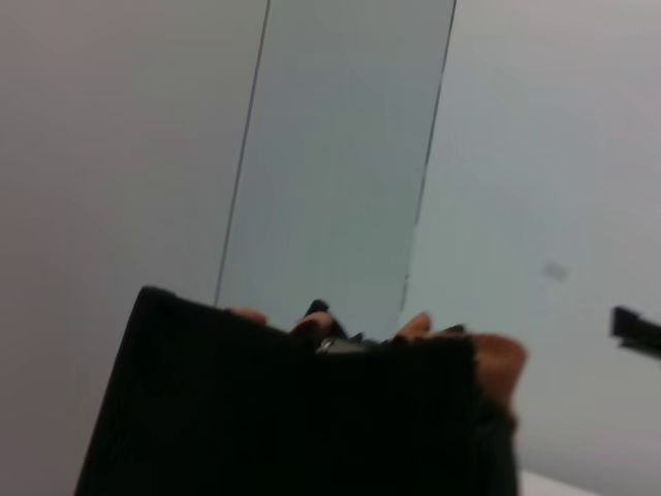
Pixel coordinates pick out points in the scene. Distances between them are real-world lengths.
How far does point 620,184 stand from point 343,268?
39.1 centimetres

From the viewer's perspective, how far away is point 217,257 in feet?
1.83

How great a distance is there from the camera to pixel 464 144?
0.90 m

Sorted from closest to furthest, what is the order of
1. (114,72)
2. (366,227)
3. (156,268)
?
(114,72)
(156,268)
(366,227)

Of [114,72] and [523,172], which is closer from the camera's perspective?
[114,72]

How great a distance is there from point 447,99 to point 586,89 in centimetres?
18.3

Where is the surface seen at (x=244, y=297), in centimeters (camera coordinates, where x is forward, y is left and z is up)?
(59.9, 7.6, -4.4)

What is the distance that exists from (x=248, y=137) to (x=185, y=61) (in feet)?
0.33

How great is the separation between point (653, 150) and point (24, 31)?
75.4 centimetres

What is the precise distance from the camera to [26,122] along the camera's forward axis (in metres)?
0.39

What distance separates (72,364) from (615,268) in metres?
0.68

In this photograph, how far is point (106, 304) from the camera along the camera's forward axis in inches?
18.13

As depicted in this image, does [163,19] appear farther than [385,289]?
No

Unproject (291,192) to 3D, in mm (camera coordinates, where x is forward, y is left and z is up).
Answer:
(641, 32, 60)

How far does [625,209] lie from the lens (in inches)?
32.72

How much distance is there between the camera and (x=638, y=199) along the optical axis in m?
0.83

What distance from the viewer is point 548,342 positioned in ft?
2.77

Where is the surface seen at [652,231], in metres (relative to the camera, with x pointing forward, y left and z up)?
(0.819, -0.423, 0.025)

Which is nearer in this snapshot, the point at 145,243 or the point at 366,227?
the point at 145,243

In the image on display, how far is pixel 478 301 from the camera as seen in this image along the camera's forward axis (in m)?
0.88

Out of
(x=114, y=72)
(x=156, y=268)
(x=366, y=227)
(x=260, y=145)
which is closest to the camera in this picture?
(x=114, y=72)

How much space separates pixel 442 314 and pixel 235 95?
47.7 centimetres

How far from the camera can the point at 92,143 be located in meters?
0.43
